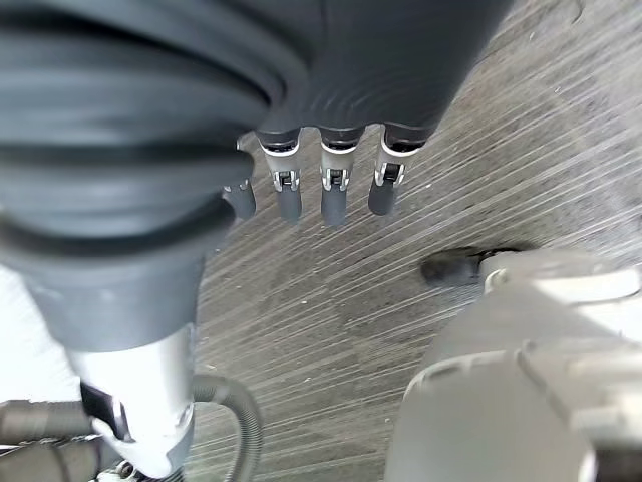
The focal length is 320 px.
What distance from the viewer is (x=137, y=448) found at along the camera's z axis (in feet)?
0.243

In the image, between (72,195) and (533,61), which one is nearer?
(72,195)

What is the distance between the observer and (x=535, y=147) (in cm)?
53.0

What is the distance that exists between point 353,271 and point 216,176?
635mm

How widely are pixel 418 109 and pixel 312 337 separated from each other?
68.6 cm

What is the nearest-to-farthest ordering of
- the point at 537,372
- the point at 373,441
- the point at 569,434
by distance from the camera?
the point at 569,434 < the point at 537,372 < the point at 373,441

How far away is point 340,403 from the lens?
72.4 cm

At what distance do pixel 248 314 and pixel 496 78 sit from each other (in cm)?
71.1

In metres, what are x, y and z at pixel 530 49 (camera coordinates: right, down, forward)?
(0.370, -0.347, 0.520)

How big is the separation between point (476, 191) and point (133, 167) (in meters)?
0.630

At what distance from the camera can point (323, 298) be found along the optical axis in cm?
72.0

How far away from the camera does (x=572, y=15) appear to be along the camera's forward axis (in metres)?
0.490

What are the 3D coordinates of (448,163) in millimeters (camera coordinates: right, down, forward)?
(264, -178, 587)

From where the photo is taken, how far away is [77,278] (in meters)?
0.051

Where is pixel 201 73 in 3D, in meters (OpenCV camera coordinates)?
(-0.016, -0.029, 0.050)

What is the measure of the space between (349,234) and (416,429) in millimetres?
527

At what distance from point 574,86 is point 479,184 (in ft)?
0.639

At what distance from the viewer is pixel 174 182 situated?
0.175ft

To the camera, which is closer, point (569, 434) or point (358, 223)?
point (569, 434)

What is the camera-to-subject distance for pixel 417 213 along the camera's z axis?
61.8 centimetres

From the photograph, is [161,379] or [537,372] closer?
[161,379]

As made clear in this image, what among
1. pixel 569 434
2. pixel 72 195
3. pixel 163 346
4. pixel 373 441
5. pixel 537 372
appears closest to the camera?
pixel 72 195

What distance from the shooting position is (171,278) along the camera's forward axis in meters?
0.060
